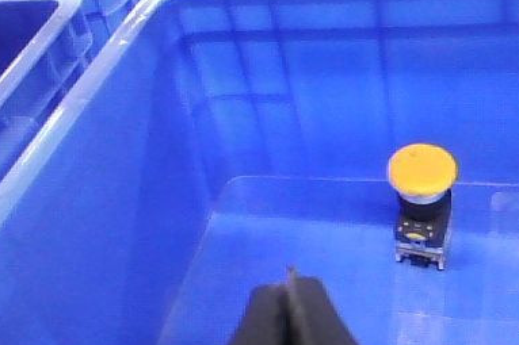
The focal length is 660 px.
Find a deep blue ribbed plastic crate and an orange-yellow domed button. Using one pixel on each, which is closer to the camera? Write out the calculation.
Deep blue ribbed plastic crate: at (217, 150), depth ≈ 46.1 cm
Orange-yellow domed button: at (422, 171), depth ≈ 36.0 cm
Compare the depths: 36.0 < 46.1
Closer to the camera: orange-yellow domed button
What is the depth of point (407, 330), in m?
0.364
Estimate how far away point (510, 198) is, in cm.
42.5
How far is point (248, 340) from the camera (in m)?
0.092
